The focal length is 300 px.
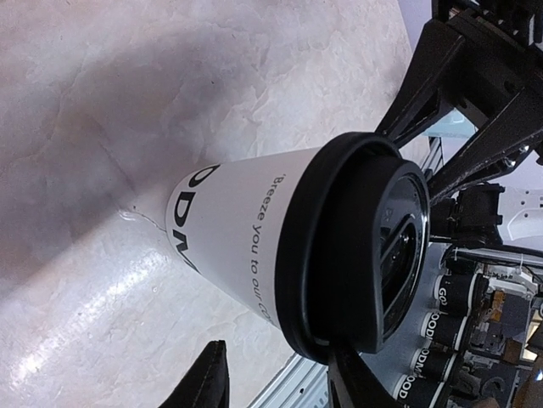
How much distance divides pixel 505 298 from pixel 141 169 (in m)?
4.255

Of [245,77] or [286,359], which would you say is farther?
[286,359]

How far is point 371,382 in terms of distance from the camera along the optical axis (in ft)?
0.210

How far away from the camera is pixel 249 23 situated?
18.3 centimetres

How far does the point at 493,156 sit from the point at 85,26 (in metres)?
0.200

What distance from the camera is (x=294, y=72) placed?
0.721 feet

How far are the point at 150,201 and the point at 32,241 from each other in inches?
2.66

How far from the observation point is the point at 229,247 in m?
0.104

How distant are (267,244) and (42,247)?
4.41 inches

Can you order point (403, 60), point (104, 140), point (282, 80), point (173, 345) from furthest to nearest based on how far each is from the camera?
point (403, 60) → point (282, 80) → point (173, 345) → point (104, 140)

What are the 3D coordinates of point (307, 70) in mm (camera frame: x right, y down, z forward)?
(29, -110, 230)

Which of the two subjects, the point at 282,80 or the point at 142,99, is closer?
the point at 142,99

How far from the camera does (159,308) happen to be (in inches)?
6.38

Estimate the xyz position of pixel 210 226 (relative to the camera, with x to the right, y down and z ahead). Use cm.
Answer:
(-2.4, 0.9, 11.7)

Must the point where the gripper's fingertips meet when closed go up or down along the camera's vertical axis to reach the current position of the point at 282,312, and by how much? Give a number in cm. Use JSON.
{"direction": "up", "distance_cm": 2.0}

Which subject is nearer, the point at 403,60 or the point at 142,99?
the point at 142,99

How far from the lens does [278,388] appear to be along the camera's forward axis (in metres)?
0.253

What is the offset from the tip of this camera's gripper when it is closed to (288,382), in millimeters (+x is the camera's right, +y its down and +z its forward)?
(14, 125, 167)

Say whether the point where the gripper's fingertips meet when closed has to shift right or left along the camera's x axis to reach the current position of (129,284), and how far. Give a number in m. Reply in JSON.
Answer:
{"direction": "left", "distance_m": 0.080}

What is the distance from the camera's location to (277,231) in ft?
0.282

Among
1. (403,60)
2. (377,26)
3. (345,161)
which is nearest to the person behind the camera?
(345,161)

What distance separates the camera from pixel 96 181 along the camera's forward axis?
131mm

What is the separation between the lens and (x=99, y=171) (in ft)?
0.431

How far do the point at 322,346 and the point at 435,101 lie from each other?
0.448 feet

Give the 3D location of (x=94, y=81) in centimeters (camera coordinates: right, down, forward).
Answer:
(-8.8, -6.1, 12.2)

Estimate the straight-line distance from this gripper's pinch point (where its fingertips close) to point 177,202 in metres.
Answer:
0.090

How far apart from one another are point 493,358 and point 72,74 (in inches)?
155.15
